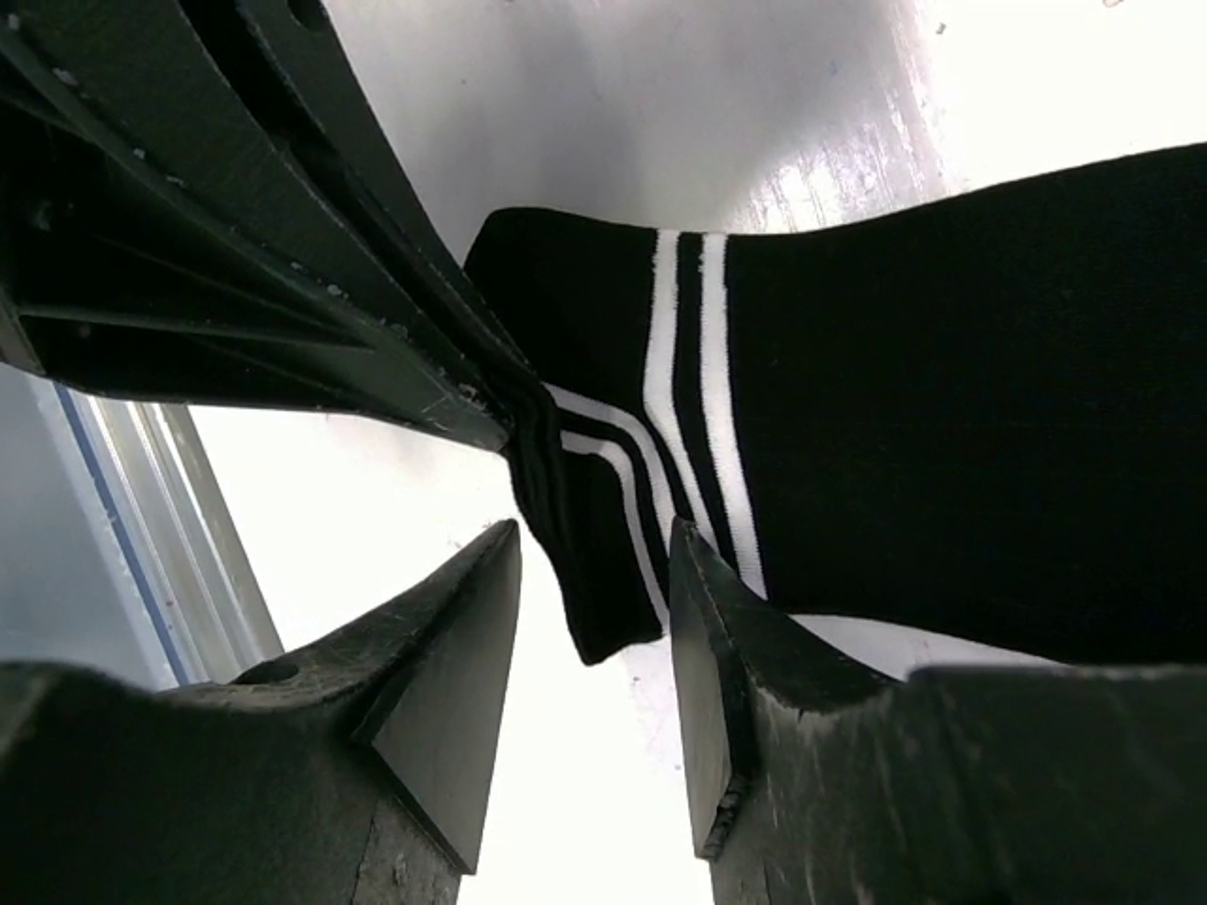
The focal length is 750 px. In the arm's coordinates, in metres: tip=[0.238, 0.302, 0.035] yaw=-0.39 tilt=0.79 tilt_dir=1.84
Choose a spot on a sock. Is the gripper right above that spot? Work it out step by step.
Sock: at (928, 415)
Spot straight below the gripper: (622, 523)
Offset right in the image: about 0.058 m
Offset up in the image: about 0.028 m
Image right, in the arm's axes = (cos(yaw), sin(yaw)) = (cos(-0.39), sin(-0.39)) = (0.925, -0.380)
Image up, in the arm's axes = (-sin(yaw), cos(yaw)) = (0.380, 0.925)
Move = offset right * image right + offset up * image up = 0.058 * (0.925, -0.380) + 0.028 * (0.380, 0.925) = (0.064, 0.004) m
Goal = tip + move = (0.238, 0.302) + (0.064, 0.004) = (0.302, 0.306) m
Length of the move = sqrt(0.064^2 + 0.004^2) = 0.064 m
Lined up (within 0.02 m)? 0.064 >= 0.02, so no
